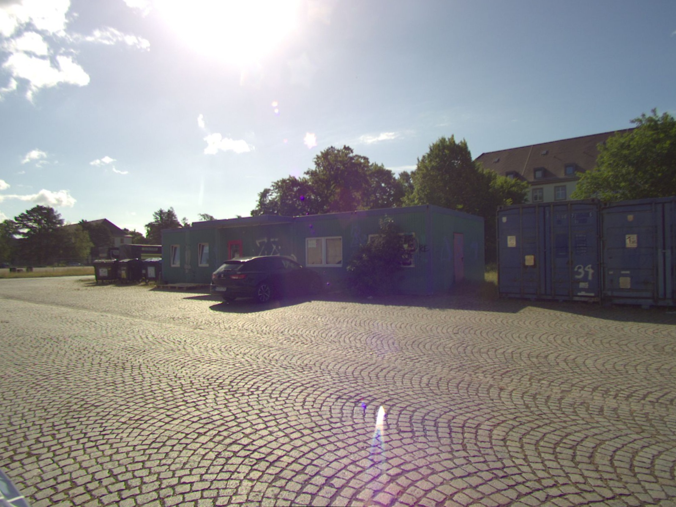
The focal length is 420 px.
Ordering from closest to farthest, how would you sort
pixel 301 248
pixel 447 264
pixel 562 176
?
1. pixel 447 264
2. pixel 301 248
3. pixel 562 176

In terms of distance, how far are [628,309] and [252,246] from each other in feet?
45.6

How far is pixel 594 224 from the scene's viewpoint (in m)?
11.1

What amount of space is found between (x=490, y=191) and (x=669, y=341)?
34.1m

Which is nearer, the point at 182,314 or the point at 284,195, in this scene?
the point at 182,314

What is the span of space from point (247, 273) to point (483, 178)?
3081 centimetres

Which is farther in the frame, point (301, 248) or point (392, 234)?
point (301, 248)

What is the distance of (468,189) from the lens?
1488 inches

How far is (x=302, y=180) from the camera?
4543 cm

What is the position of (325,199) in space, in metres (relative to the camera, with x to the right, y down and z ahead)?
(-1.45, -5.76, 46.27)

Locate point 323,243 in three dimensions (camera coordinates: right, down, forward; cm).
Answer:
(-62, -41, 1672)

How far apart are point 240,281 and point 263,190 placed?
3463cm

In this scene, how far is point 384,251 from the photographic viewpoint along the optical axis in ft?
46.4

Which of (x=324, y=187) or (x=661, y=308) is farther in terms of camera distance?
(x=324, y=187)

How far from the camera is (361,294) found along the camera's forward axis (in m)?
14.1

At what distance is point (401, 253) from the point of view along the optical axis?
14.3m

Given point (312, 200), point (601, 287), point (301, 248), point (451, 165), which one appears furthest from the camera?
point (312, 200)

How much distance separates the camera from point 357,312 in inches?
402

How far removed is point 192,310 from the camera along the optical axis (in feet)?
37.6

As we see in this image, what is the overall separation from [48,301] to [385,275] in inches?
502

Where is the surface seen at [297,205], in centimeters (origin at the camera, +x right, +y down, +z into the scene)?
(-459, -527, 4692)

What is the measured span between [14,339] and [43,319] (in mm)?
3429

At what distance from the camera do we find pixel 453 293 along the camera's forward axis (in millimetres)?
14246
